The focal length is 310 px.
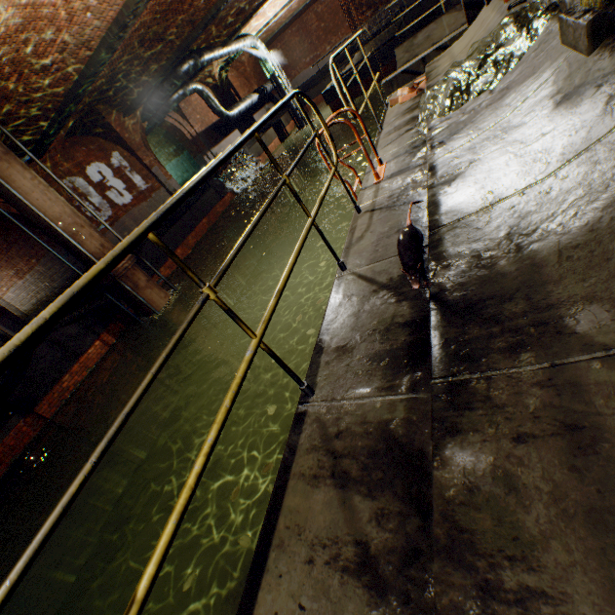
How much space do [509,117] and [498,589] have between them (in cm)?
318

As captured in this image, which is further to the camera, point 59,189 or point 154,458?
point 59,189

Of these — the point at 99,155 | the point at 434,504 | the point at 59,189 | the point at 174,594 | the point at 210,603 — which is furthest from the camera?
the point at 99,155

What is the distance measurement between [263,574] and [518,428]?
123 cm

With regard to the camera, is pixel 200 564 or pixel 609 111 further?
pixel 200 564

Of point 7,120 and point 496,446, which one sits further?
point 7,120

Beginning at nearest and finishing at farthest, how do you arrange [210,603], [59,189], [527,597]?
[527,597] < [210,603] < [59,189]

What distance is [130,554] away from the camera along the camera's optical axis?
27.5 feet

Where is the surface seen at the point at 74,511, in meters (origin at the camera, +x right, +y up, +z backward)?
(-6.43, -5.63, -8.57)

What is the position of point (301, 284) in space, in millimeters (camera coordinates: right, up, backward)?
(-274, 1097, -14704)

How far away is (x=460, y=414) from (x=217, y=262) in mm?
14573

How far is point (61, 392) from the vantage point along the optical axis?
881 cm

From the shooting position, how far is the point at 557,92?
7.37 feet

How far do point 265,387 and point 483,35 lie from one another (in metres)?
10.2

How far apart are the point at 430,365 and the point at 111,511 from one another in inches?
455

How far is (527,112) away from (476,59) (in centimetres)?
172

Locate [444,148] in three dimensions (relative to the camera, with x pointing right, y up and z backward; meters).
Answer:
(1.36, 1.57, -3.09)

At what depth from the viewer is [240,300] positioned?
15.1 metres

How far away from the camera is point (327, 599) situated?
1175 millimetres

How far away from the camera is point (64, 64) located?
7372 mm

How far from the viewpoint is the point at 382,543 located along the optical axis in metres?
1.20

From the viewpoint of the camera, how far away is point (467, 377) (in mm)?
1347

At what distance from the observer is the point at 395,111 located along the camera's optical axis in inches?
223
